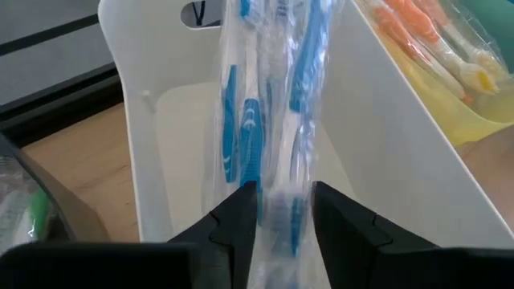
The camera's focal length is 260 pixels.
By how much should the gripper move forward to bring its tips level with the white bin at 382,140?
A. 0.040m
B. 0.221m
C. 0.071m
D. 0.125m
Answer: A. 0.040m
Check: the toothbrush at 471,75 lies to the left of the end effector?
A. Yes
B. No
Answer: B. No
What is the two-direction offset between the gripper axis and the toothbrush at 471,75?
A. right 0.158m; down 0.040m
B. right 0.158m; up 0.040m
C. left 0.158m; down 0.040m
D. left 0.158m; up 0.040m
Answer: B. right 0.158m; up 0.040m
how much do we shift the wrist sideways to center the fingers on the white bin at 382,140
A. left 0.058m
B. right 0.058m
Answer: B. right 0.058m
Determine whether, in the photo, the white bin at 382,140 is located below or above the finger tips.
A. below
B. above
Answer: B. above
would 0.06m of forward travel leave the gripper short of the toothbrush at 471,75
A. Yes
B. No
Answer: A. Yes
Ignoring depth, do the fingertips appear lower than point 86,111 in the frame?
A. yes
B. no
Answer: A. yes
